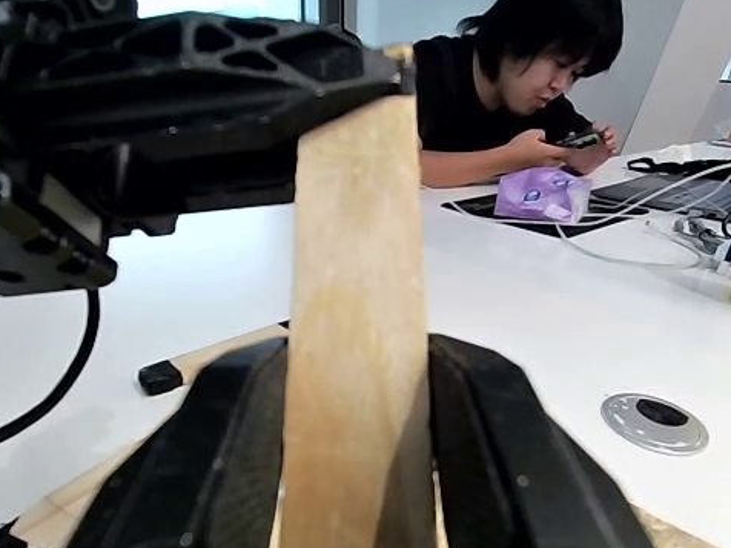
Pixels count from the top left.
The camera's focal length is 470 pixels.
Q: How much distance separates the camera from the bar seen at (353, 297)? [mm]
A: About 90 millimeters.
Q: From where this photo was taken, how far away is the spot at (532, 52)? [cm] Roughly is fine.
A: About 92 centimeters.
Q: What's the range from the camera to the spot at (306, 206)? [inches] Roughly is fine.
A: About 4 inches.
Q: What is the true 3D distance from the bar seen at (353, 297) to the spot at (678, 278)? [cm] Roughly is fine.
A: About 58 centimeters.
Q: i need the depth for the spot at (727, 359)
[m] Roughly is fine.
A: About 0.38 meters.
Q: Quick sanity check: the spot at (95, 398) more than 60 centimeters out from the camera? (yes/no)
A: No.
